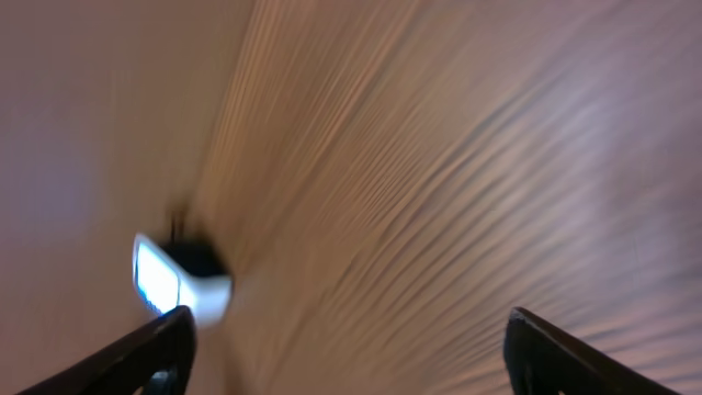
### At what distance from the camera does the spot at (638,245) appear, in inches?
6.7 inches

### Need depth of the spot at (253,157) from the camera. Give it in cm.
38.8 centimetres

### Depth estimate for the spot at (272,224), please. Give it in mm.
384 millimetres

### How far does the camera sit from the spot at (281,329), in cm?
40.9 centimetres

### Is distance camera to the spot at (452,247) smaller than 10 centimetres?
no

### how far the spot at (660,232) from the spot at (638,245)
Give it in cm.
1.1 centimetres

